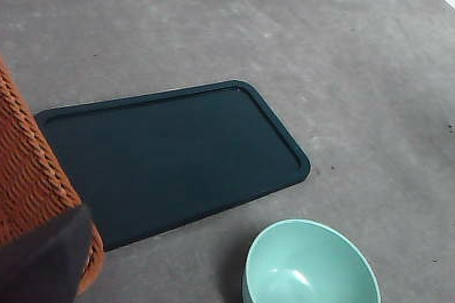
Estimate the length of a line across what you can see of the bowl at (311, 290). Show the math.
True size: about 12.0 cm
Opposite edges: (241, 292), (378, 292)
Size in pixels = 378 - 241 = 137 px
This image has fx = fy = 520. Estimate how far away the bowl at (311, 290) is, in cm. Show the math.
Distance = focal length * true size / size in pixels = 520 * 12.0 / 137 = 45.5 cm
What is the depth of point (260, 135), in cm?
61.1
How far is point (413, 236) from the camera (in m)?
0.588
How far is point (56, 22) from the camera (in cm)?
62.6
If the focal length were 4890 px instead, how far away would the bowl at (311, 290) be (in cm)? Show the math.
Distance = focal length * true size / size in pixels = 4890 * 12.0 / 137 = 428.3 cm
